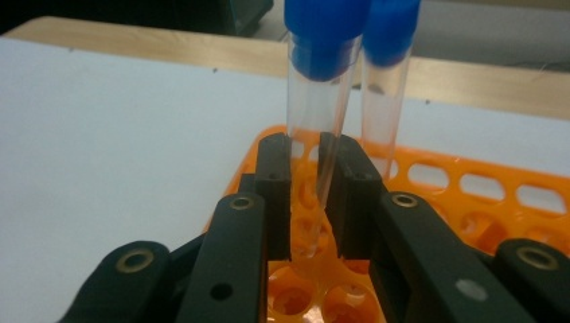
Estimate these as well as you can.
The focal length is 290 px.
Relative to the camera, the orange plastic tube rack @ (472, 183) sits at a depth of 138 mm.
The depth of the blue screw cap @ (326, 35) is 48 mm.
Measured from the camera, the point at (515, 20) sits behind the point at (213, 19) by 305 mm.
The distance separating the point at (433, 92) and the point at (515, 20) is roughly 1956 mm.
